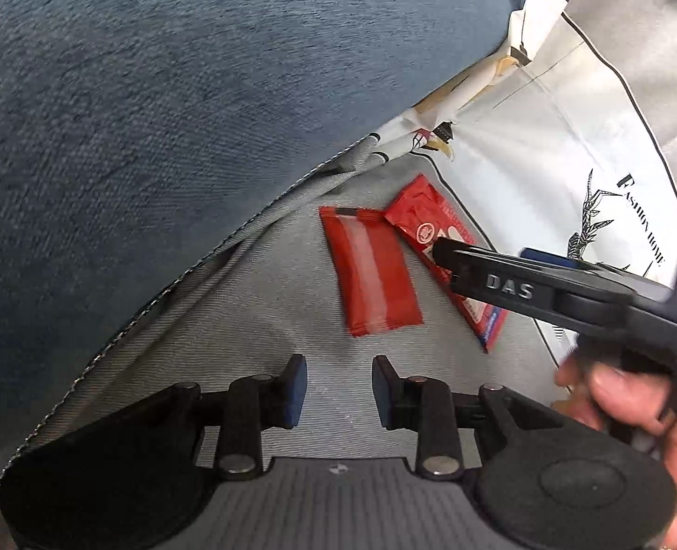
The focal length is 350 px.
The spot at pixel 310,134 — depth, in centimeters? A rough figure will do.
Approximately 9 centimeters.

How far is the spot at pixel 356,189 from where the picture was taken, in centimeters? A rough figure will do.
Approximately 23 centimeters.

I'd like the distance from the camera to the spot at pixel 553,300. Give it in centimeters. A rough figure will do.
Approximately 13 centimeters.

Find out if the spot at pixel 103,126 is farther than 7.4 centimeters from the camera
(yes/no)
No.

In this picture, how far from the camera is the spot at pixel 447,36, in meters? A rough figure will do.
Approximately 0.13 meters.

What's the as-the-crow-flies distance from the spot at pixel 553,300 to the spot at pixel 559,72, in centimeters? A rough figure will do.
Approximately 31 centimeters.

